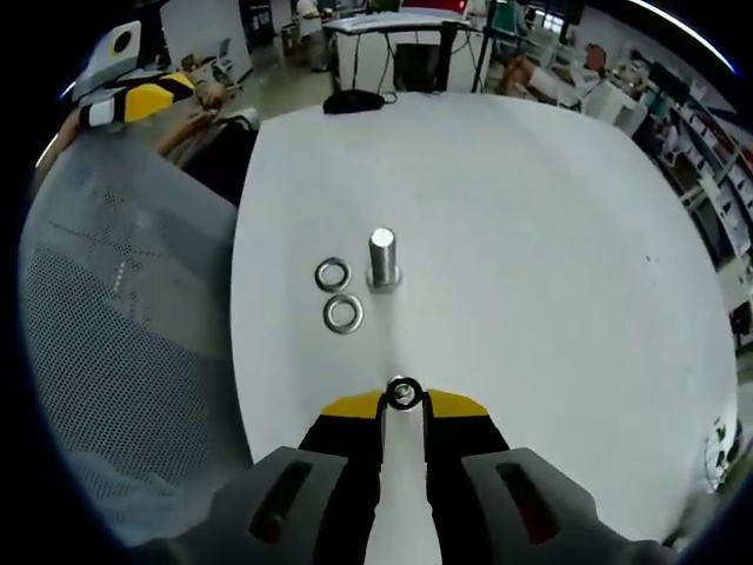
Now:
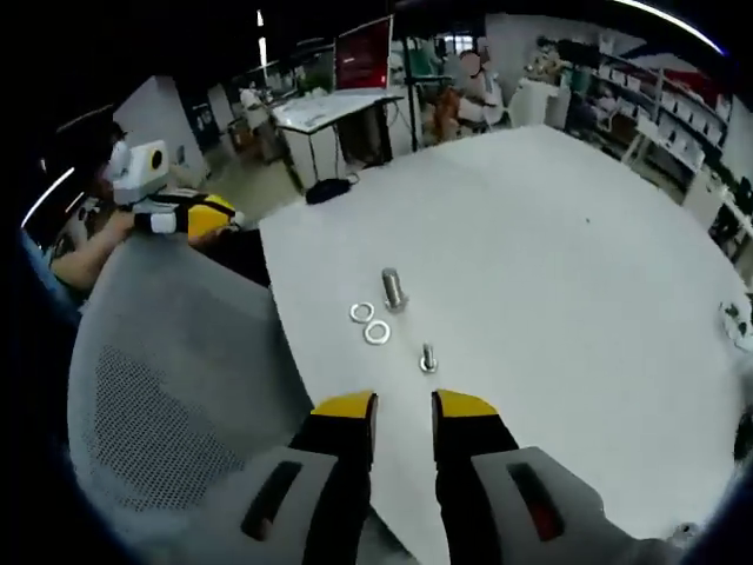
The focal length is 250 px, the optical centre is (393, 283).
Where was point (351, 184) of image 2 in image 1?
[385, 102]
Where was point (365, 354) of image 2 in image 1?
[319, 340]
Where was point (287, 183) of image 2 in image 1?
[326, 92]
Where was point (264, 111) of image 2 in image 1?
[321, 20]
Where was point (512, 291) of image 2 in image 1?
[544, 316]
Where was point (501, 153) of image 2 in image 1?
[573, 134]
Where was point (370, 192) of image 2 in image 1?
[403, 118]
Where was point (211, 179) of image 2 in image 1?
[251, 77]
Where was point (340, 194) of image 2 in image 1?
[367, 111]
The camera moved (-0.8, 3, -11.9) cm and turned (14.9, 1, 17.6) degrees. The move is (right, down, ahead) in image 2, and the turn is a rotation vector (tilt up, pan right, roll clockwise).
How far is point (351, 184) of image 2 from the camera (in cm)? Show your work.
In image 1: (385, 102)
Lens distortion: too large to triangulate
Depth: about 59.0 cm
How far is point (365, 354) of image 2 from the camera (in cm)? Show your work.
In image 1: (319, 340)
Lens distortion: small
Corrected for the turn = (319, 340) rotated by (-14.9, -1, -17.6) degrees = (339, 438)
Shift in y = 438 - 354 = 84 px
Pixels from centre = 438 - 283 = 155 px
Depth = (focal length * move down - pixels from centre * move ahead) / shift = (250 * 3 - 155 * (-11.9)) / 84 = (750 - (-1844.5)) / 84 = 2594.5 / 84 = 30.9 cm
